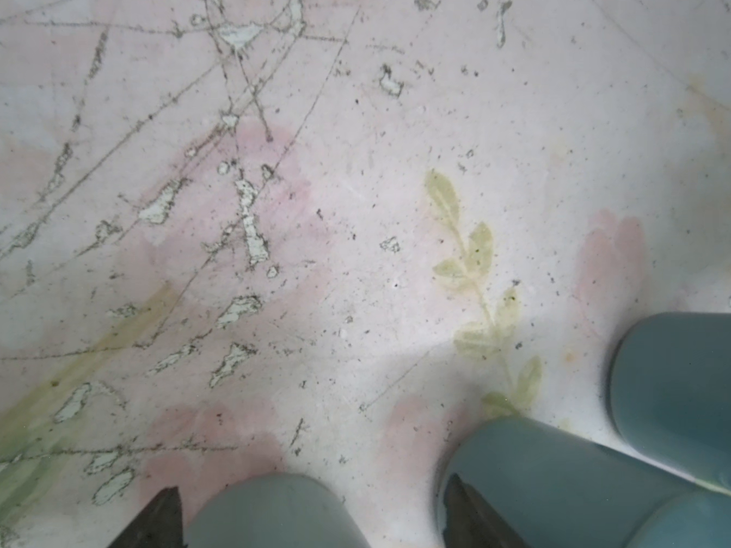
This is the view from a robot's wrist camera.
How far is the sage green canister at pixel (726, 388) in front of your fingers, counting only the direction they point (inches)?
2.2 in
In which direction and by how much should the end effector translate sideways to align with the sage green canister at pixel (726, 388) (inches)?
right: 6.6 in
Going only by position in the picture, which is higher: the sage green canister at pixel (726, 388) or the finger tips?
the sage green canister at pixel (726, 388)
